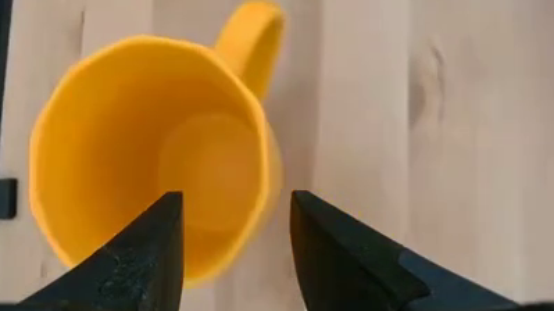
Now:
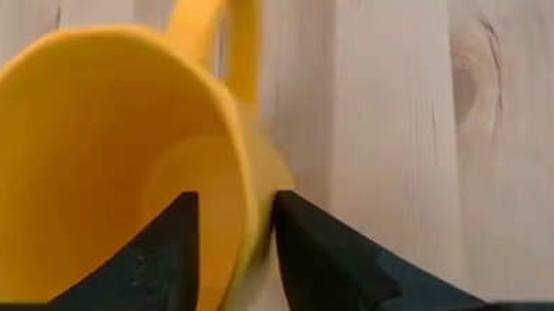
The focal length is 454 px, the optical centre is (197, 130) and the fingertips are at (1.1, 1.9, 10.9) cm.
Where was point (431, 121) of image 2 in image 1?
[391, 124]
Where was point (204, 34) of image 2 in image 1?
[246, 53]
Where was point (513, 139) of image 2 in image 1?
[449, 140]
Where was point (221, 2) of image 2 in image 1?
[260, 31]
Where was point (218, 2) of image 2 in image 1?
[258, 31]
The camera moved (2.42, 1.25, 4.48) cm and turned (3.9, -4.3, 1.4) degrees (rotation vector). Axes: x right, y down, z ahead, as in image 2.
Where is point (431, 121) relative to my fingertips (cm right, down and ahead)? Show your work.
Same point in image 1: (391, 124)
Lens distortion: small
Without the rotation = (391, 124) rotated by (-3.9, 4.3, -1.4) degrees = (433, 150)
Shift in y = 150 − 121 = 29 px
Pixels from centre = 150 − 130 = 20 px
Depth = (focal length × move down − pixels from centre × move ahead) / shift = (454 × 1.25 − 20 × 4.48) / 29 = (567.5 − 89.6) / 29 = 477.9 / 29 = 16.5 cm
Right of the camera = (x − centre x) × depth / focal length = (431 − 197) × 16.5 / 454 = 8.5 cm
Down from the camera = (y − centre y) × depth / focal length = (121 − 130) × 16.5 / 454 = -0.3 cm
From the fingertips = (right, down, depth) − fingertips = (8.5, -0.3, 16.5) − (1.1, 1.9, 10.9) = (7.4, -2.2, 5.6) cm
Would the fingertips close on that exact spot? no
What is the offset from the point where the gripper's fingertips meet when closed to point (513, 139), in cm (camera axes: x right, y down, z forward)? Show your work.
Same point in image 1: (449, 140)
Lens distortion: small
Without the rotation = (449, 140) rotated by (-3.9, 4.3, -1.4) degrees = (497, 165)
Shift in y = 165 − 139 = 26 px
Pixels from centre = 165 − 130 = 35 px
Depth = (focal length × move down − pixels from centre × move ahead) / shift = (454 × 1.25 − 35 × 4.48) / 26 = (567.5 − 156.8) / 26 = 410.7 / 26 = 15.8 cm
Right of the camera = (x − centre x) × depth / focal length = (513 − 197) × 15.8 / 454 = 11.0 cm
Down from the camera = (y − centre y) × depth / focal length = (139 − 130) × 15.8 / 454 = 0.3 cm
From the fingertips = (right, down, depth) − fingertips = (11.0, 0.3, 15.8) − (1.1, 1.9, 10.9) = (9.9, -1.6, 4.9) cm
Would the fingertips close on that exact spot? no
